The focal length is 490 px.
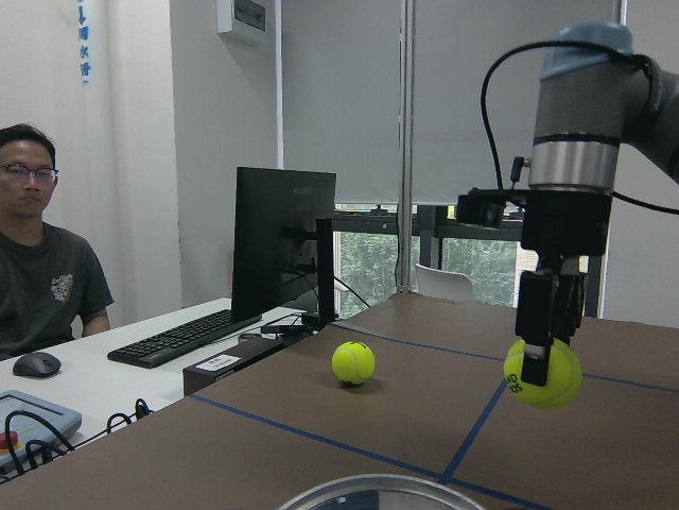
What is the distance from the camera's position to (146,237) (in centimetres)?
236.7

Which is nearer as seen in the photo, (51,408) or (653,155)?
(653,155)

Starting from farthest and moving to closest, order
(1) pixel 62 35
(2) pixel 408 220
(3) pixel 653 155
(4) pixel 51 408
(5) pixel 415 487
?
1. (1) pixel 62 35
2. (2) pixel 408 220
3. (4) pixel 51 408
4. (5) pixel 415 487
5. (3) pixel 653 155

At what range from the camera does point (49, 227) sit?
154.5cm

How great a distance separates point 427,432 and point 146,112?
6.947ft

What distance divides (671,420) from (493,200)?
1.488ft

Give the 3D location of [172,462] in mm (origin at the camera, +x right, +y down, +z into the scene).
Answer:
(-192, 236, 565)

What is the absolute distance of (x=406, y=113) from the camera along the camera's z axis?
50.91 inches

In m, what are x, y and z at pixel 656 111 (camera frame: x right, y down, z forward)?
(0.285, -0.131, 0.441)

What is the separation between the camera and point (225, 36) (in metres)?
2.486

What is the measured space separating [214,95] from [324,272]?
1618 mm

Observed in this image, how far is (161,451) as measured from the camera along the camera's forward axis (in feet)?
1.937

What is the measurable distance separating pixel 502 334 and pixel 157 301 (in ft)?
6.009

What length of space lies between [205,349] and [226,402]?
541 mm

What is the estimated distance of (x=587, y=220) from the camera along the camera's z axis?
0.426 m

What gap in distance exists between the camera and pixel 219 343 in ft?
4.157

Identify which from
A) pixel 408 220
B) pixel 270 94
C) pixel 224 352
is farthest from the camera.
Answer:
pixel 270 94

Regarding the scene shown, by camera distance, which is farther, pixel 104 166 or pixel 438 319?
pixel 104 166

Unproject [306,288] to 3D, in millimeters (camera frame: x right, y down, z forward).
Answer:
(-87, 81, 1280)

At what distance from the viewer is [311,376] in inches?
32.04

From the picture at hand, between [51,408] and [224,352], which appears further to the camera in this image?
[224,352]

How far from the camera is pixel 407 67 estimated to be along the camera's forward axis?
128.1cm

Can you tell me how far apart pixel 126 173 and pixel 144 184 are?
0.400ft
